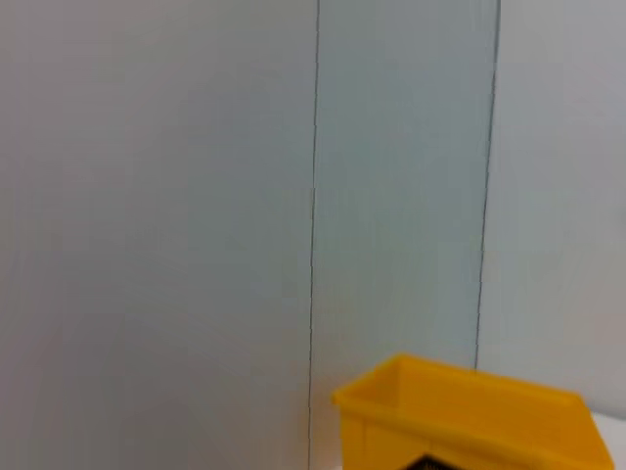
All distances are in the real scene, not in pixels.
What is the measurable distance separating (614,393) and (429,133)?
0.434 meters

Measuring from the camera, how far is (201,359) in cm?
48.3

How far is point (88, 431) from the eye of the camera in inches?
16.18

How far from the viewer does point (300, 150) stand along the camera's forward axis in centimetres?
55.0

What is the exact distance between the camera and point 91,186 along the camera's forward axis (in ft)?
1.289

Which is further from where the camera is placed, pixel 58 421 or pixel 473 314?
pixel 473 314

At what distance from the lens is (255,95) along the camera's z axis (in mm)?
498

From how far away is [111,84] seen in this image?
396 millimetres

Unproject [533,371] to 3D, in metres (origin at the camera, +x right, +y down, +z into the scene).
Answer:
(0.328, 0.194, 0.870)

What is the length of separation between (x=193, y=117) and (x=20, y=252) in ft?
0.518

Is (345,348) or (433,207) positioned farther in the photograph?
(433,207)

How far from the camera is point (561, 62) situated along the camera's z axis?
2.654ft

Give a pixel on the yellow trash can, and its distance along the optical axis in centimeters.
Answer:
(469, 416), 60.6 centimeters

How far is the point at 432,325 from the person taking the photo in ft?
2.610

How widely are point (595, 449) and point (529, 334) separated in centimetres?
33.1

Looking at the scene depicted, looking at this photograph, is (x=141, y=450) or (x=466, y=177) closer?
(x=141, y=450)

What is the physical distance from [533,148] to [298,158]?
0.439 m

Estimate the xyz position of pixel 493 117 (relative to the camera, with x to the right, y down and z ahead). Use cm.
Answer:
(27.0, -17.5, 86.9)
